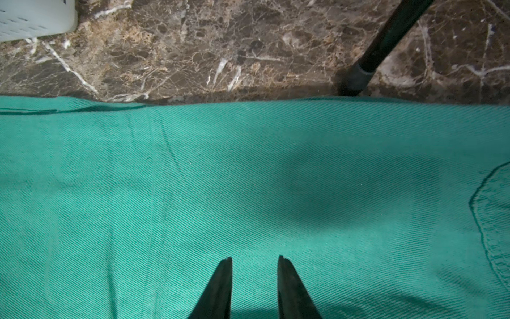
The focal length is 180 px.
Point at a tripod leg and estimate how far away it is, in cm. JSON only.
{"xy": [381, 46], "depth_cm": 11.0}
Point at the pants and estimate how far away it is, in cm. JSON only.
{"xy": [248, 179], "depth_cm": 15.5}
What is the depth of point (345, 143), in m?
0.146
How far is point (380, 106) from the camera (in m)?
0.139
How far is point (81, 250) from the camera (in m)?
0.162
